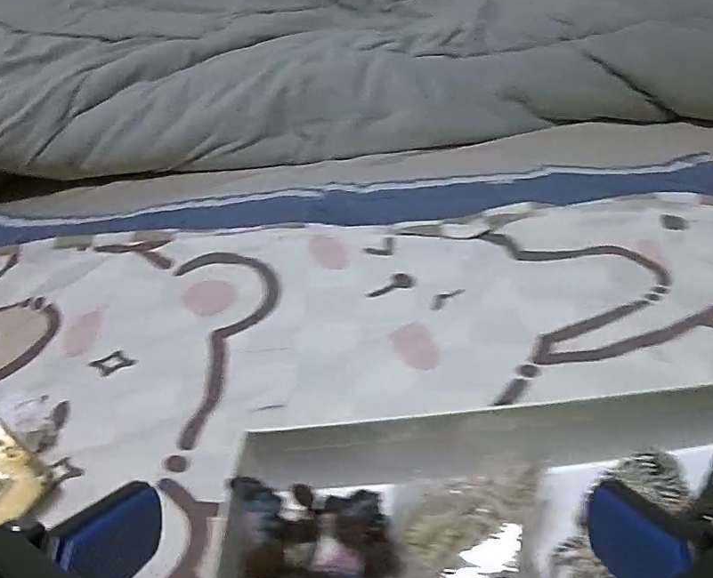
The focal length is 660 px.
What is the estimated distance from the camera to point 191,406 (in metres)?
0.425

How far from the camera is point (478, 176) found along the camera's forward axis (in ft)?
2.169

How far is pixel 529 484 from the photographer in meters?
0.306

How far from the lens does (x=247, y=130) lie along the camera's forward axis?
726 millimetres

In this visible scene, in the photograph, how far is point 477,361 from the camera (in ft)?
1.439

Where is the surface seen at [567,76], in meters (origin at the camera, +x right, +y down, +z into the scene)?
(0.243, -0.250, 0.717)

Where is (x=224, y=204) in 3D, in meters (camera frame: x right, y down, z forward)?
(-0.130, -0.084, 0.644)

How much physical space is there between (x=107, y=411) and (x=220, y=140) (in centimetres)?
39.1

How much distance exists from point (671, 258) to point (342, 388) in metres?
0.286

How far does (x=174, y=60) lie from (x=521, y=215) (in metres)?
0.461

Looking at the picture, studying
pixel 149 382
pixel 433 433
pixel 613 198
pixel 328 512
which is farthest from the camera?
pixel 613 198

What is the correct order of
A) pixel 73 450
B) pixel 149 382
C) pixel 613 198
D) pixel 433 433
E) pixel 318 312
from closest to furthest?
1. pixel 433 433
2. pixel 73 450
3. pixel 149 382
4. pixel 318 312
5. pixel 613 198

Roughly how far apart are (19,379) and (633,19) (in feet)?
2.532

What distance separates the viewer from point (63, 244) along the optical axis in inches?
22.76

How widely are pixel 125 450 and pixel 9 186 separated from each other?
55.0 cm

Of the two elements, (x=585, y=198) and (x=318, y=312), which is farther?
(x=585, y=198)

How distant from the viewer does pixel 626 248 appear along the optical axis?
1.683 feet

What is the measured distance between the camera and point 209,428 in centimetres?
40.9

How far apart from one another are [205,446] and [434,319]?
0.186 meters

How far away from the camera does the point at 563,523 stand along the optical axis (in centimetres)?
32.1

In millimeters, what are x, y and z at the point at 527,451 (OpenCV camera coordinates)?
(93, 88, 347)

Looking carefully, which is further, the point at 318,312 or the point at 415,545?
the point at 318,312

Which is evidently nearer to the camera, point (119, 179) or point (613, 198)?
point (613, 198)
